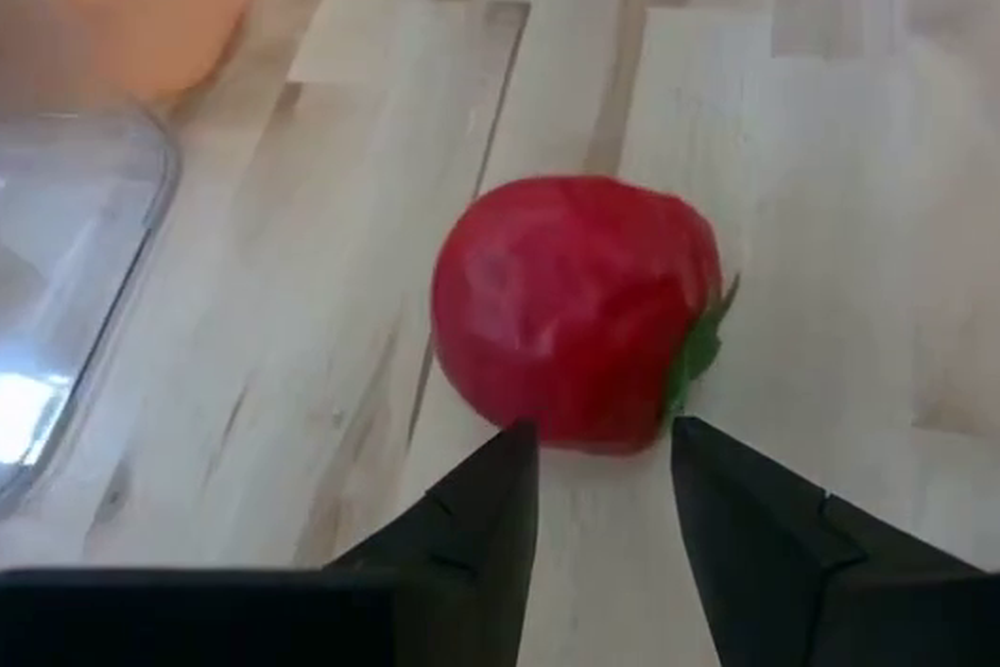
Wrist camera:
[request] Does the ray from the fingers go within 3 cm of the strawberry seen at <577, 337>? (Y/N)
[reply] Y
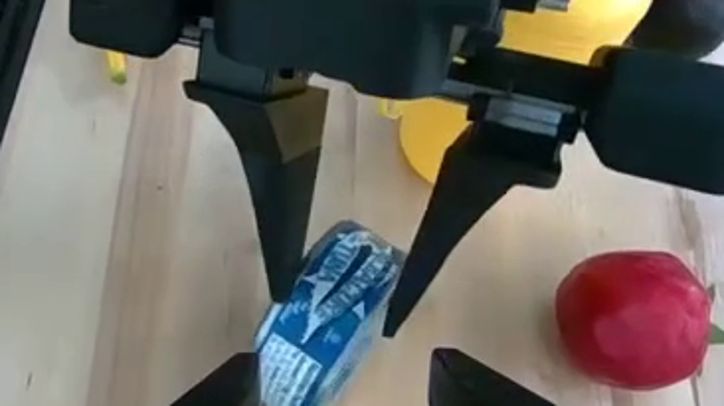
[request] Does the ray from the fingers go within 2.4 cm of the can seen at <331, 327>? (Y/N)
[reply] N
